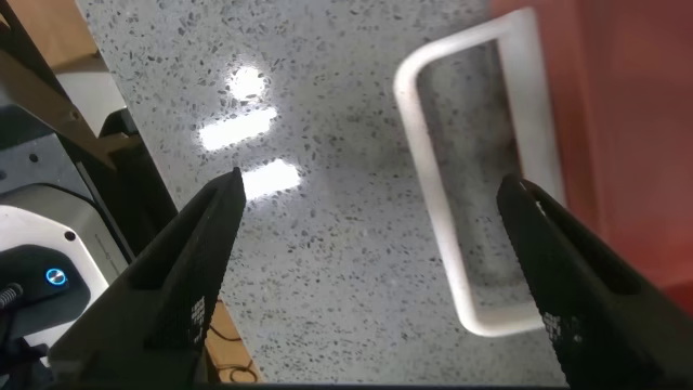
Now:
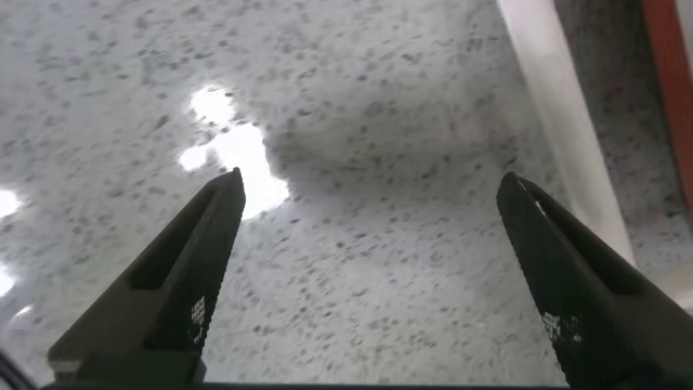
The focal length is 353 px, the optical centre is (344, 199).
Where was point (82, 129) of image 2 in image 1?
[347, 57]
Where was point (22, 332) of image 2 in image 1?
hidden
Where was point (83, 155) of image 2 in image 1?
[339, 80]
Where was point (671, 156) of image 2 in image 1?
out of view
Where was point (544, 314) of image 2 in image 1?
on the gripper
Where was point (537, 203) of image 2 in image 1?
on the gripper
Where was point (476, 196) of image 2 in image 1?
[658, 166]
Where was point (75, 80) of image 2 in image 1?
[357, 14]
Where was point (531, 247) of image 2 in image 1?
on the gripper
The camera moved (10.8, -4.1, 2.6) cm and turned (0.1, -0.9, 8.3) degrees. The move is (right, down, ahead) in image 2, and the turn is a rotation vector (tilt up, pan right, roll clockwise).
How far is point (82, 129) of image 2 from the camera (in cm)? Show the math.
Match in image 1: (347, 57)
Lens distortion: small
Corrected for the turn = (347, 57) rotated by (-0.1, 0.9, -8.3) degrees = (332, 58)
Shift in x = 332 - 82 = 250 px
Pixels from centre = 332 - 344 = -12 px
Depth = (focal length * move right - pixels from centre * move ahead) / shift = (353 * 10.8 - (-12) * 2.6) / 250 = (3812.4 - (-31.2)) / 250 = 3843.6 / 250 = 15.4 cm
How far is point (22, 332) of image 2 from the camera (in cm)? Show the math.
Match in image 1: hidden, so can't triangulate
Depth: about 19.0 cm
